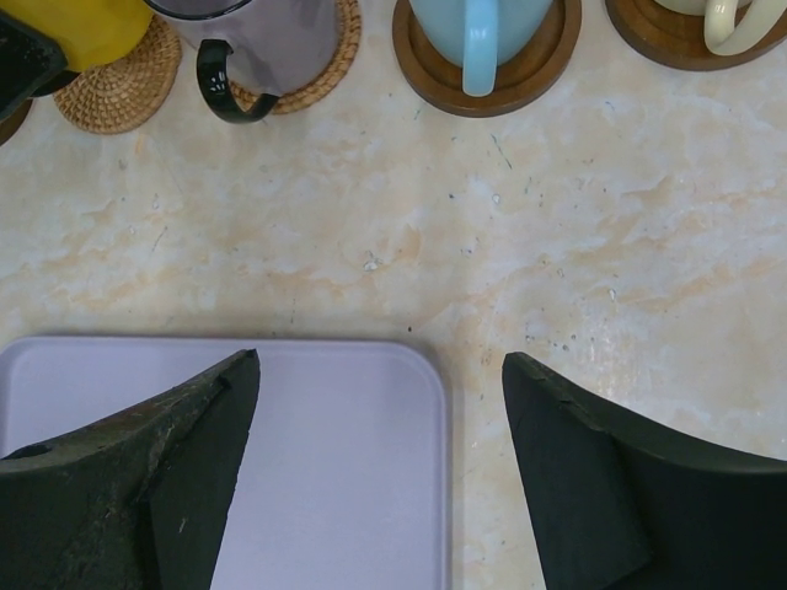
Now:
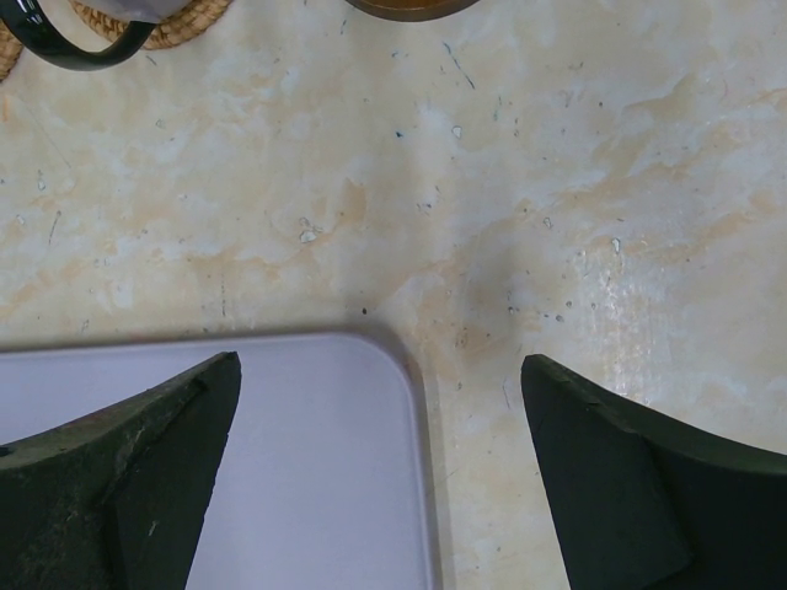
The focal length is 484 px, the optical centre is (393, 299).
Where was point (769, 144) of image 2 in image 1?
[725, 231]
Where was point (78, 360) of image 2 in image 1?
[158, 349]
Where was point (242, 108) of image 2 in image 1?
[331, 164]
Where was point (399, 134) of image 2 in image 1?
[451, 196]
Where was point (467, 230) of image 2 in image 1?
[498, 272]
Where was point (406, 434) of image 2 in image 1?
[434, 433]
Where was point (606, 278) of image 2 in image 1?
[603, 319]
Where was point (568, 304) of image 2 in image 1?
[573, 336]
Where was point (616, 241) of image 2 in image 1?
[612, 291]
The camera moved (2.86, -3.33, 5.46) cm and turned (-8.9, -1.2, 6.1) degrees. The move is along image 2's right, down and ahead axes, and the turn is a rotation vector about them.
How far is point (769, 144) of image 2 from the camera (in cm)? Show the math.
Match in image 1: (725, 231)
Lens distortion: small
Without the rotation = (725, 231) rotated by (8.9, 1.2, -6.1) degrees = (740, 112)
Parallax in y = 112 − 144 = -32 px
Pixels from centre = 112 − 299 = -187 px
Depth = (focal length × move down − pixels from centre × move ahead) / parallax = (484 × (-3.33) − (-187) × 5.46) / (-32) = (-1611.72 − (-1021.02)) / (-32) = -590.7 / (-32) = 18.5 cm
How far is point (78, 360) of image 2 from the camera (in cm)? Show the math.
Match in image 1: (158, 349)
Lens distortion: small
Without the rotation = (158, 349) rotated by (8.9, 1.2, -6.1) degrees = (175, 297)
Parallax in x = 175 − 78 = 97 px
Pixels from centre = 175 − 393 = -218 px
Depth = (focal length × move right − pixels from centre × move ahead) / parallax = (484 × 2.86 − (-218) × 5.46) / 97 = (1384.24 − (-1190.28)) / 97 = 2574.52 / 97 = 26.5 cm
